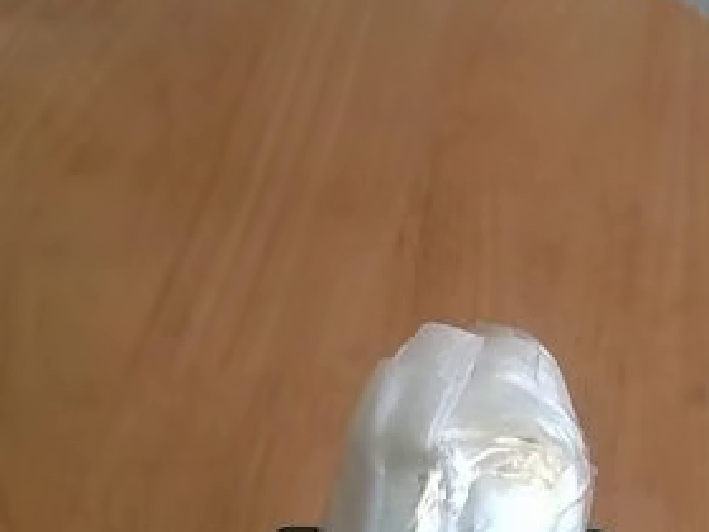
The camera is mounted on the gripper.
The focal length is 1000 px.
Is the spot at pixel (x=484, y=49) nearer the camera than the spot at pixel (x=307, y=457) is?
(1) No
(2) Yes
1
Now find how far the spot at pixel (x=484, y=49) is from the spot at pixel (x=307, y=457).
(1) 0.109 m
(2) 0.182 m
2
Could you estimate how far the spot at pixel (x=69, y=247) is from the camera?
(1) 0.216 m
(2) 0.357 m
2
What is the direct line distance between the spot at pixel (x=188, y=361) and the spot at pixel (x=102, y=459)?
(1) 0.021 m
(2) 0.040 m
2
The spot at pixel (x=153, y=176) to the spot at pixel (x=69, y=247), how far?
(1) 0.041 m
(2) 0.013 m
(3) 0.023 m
1
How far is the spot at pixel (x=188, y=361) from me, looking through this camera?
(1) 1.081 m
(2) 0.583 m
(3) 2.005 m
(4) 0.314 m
4
